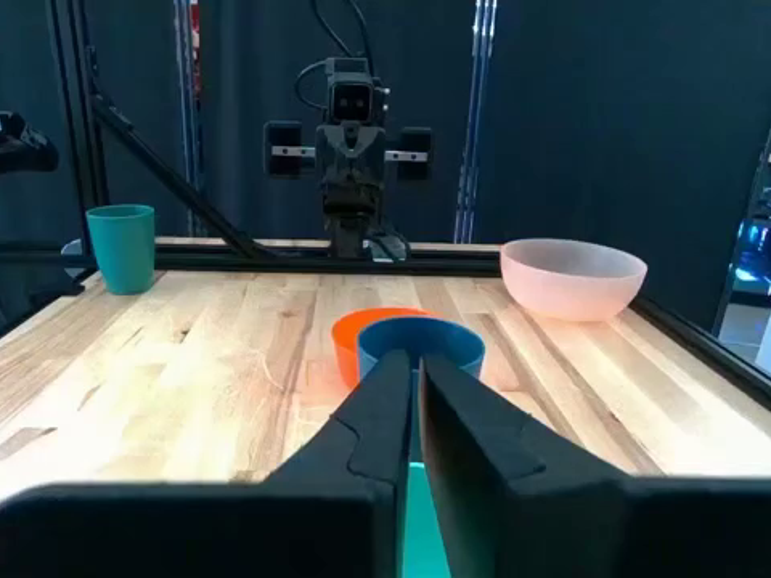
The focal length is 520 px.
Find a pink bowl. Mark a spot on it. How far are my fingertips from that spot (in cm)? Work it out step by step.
Where the fingertips would meet: at (414, 379), depth ~ 10.9 cm
Pink bowl: at (571, 280), depth ~ 59.7 cm
Forward = object depth - fingertip depth = 59.7 - 10.9 = 48.8 cm
Right of the fingertips ~ 22.7 cm
Down from the fingertips ~ -3.1 cm
Total distance = sqrt(forward**2 + right**2 + down**2) = sqrt(48.8**2 + 22.7**2 + (-3.1)**2) = 53.9 cm
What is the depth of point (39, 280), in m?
0.757
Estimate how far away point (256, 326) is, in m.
0.582
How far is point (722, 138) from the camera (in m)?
1.506
